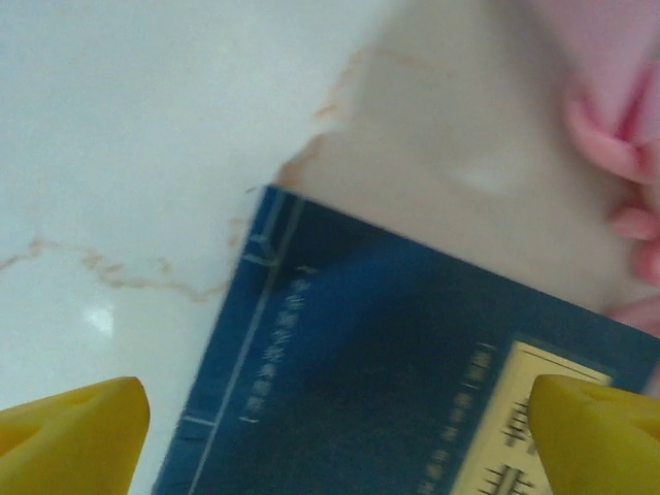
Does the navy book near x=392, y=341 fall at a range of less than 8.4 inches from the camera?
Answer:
yes
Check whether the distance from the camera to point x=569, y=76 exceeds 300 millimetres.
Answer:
no
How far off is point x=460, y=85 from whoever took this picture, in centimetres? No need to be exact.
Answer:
12 centimetres
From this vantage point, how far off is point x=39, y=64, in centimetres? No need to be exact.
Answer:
10 centimetres
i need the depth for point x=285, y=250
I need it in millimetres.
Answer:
114 millimetres
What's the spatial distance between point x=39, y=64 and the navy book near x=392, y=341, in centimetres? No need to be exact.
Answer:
12 centimetres
